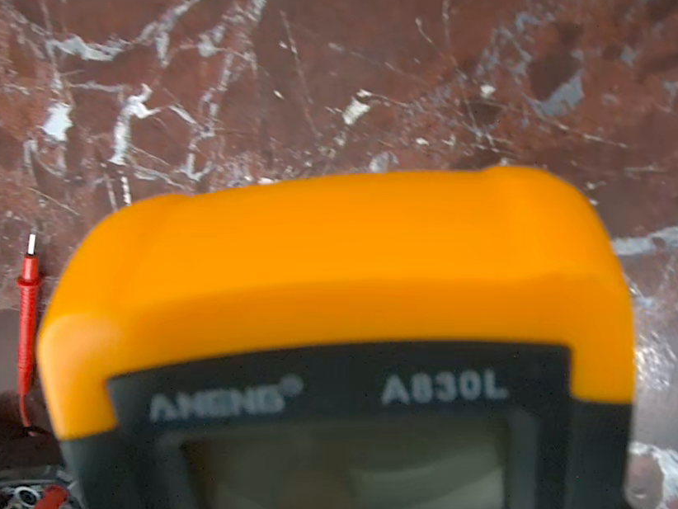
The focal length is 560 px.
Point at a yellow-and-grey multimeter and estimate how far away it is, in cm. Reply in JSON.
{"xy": [339, 360], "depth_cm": 5.6}
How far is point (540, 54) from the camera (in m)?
0.190
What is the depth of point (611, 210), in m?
0.193
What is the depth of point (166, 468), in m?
0.062
